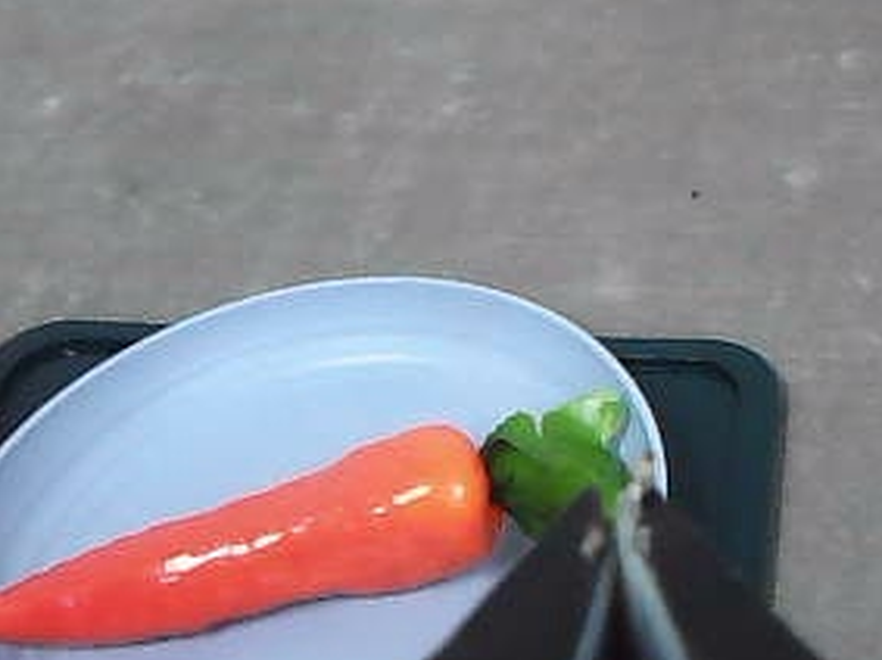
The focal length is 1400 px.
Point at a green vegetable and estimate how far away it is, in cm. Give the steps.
Position in the image: (553, 459)
Endpoints: (493, 484), (616, 449)
Span in pixels = sqrt((616 - 493)**2 + (484 - 449)**2) = 128 px
Physical span ~ 3.6 cm
Distance from the camera = focal length * physical span / span in pixels = 1400 * 3.6 / 128 = 39.4 cm
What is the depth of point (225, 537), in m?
0.369
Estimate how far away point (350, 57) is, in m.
0.627
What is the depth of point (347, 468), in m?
0.372
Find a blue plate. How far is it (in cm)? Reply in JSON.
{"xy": [235, 400], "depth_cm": 44.2}
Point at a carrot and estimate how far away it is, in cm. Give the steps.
Position in the image: (409, 509)
Endpoints: (15, 640), (615, 440)
Span in pixels = sqrt((615 - 15)**2 + (640 - 440)**2) = 632 px
Physical span ~ 16.4 cm
Distance from the camera = focal length * physical span / span in pixels = 1400 * 16.4 / 632 = 36.3 cm
